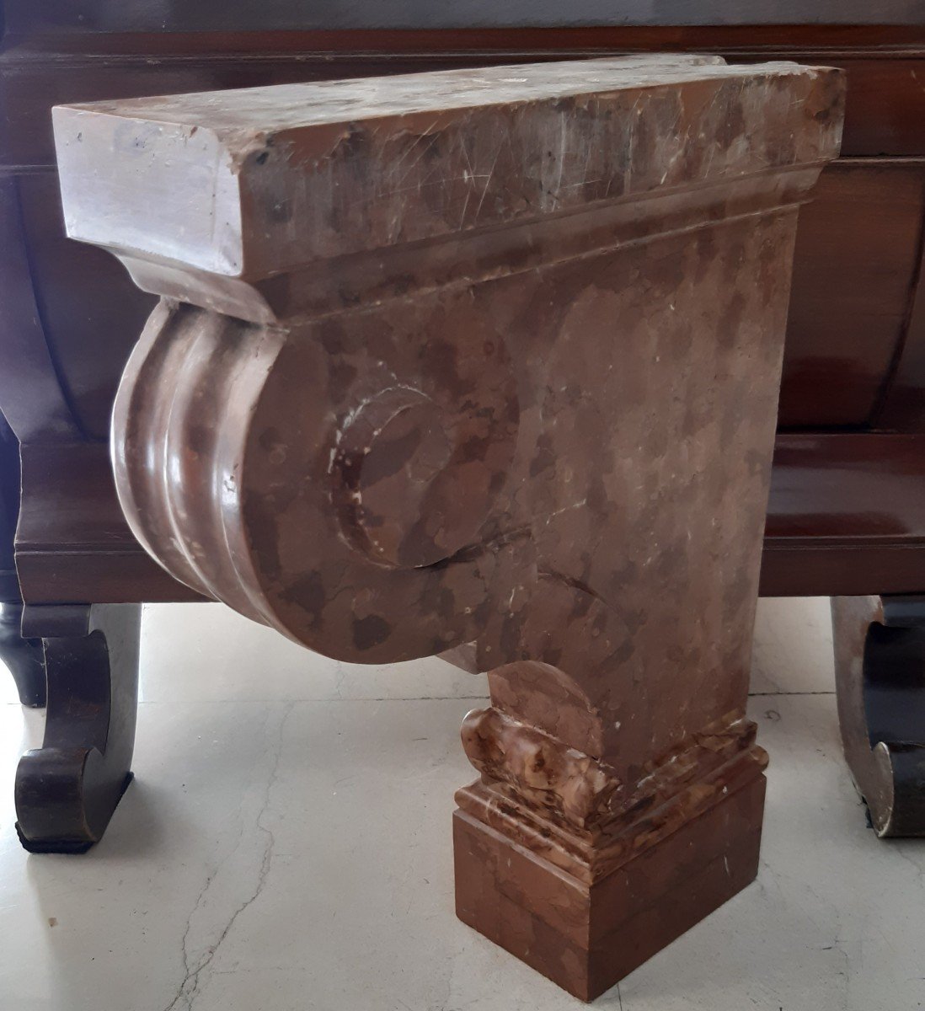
Of the reddish brown stone at (487, 431) and the wooden scroll leg at (81, 724), nearest the camera position is the reddish brown stone.
The straight-line distance between the reddish brown stone at (487, 431) and the molded marble edge at (418, 152) is 0.28 m.
Measured from the camera, the molded marble edge at (418, 152) is 1.56 m away.
